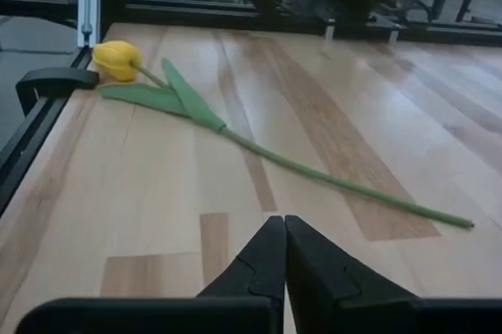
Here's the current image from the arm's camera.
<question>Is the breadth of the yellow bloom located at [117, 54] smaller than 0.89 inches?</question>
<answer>no</answer>
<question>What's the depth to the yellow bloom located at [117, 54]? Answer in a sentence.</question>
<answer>In camera coordinates, the yellow bloom located at [117, 54] has a depth of 11.5 inches.</answer>
